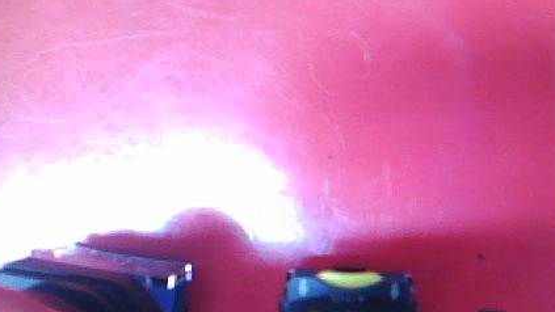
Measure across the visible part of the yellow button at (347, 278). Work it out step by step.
Physical span ≈ 1.4 cm
Endpoints: (319, 278), (379, 280)
Apparent span = √((379 − 319)² + (280 − 278)²) = 60 px
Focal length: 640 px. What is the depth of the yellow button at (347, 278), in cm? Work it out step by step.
Distance from the camera = focal length × physical span ÷ apparent span = 640 × 1.4 ÷ 60 = 14.9 cm
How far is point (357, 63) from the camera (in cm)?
16.4
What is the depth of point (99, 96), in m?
0.165
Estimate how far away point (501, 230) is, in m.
0.165
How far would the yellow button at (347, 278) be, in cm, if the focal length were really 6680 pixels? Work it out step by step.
Distance from the camera = focal length × physical span ÷ apparent span = 6680 × 1.4 ÷ 60 = 155.9 cm
